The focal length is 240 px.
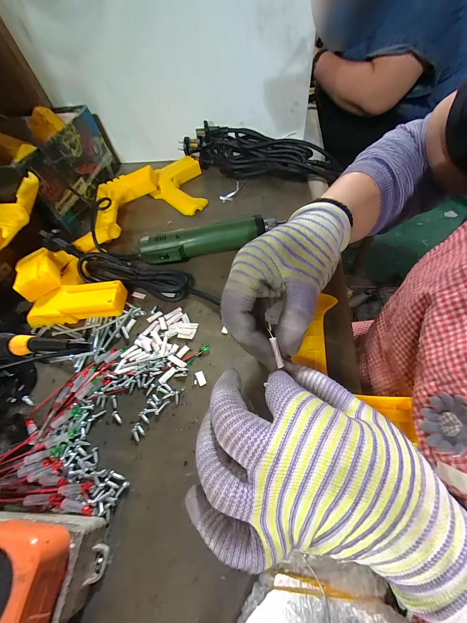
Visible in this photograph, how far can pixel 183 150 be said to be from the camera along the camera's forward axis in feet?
1.658

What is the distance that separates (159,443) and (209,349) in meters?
0.105

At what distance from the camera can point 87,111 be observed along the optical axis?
17.67 inches

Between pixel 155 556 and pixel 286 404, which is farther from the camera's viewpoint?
pixel 155 556

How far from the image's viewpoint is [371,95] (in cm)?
67.5

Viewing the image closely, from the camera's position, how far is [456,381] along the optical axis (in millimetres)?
147

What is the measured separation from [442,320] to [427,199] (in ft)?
0.660

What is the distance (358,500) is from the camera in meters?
0.110

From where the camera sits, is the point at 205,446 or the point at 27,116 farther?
the point at 27,116

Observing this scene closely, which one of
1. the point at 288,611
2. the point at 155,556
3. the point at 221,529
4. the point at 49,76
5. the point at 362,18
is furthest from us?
the point at 362,18

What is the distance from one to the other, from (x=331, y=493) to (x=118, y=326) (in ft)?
0.934

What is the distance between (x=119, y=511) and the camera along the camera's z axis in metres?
0.206

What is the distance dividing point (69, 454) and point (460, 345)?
33.1cm

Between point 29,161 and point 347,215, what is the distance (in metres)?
0.442

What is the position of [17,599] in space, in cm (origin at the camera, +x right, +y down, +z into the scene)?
(-12.1, 16.2, 13.6)

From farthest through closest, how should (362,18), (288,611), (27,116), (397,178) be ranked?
(362,18) → (27,116) → (397,178) → (288,611)

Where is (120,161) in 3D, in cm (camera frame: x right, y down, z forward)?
(-26.3, -34.8, 56.3)

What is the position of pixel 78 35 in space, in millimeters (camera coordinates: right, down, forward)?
(-237, -423, 372)

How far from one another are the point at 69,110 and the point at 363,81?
2.379 feet

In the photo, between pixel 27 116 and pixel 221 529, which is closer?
pixel 221 529

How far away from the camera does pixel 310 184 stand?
45.7 cm

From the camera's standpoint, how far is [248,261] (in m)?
0.177

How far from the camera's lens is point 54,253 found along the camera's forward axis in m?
0.359
